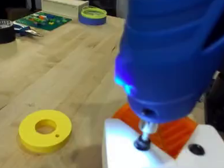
depth of the spot at pixel (87, 105)
Report lengths in inches. Roughly is fine. Reply in plain English.
Roughly 17 inches from the viewpoint.
I'd like the distance from the camera to the green board @ (41, 21). Report lengths in inches. Roughly is fine. Reply in plain English.
I'd estimate 32 inches.
Which object, the blue-and-yellow tape roll @ (92, 14) or the screwdriver @ (172, 50), has more distance to the camera? Reply in plain English.
It would be the blue-and-yellow tape roll.
Which is more close to camera, the spot at pixel (151, 87) or the black tape roll @ (0, 30)? Reply in plain English.
Going with the spot at pixel (151, 87).
Depth estimate for the spot at pixel (141, 47), please. Report lengths in inches. Roughly is fine. Reply in plain English.
Approximately 4 inches.
please estimate depth for the spot at pixel (103, 15)
Report lengths in inches. Roughly is fine. Reply in plain English.
Roughly 35 inches from the viewpoint.
Determine whether the spot at pixel (86, 93) is positioned farther from the camera than the spot at pixel (64, 13).
no
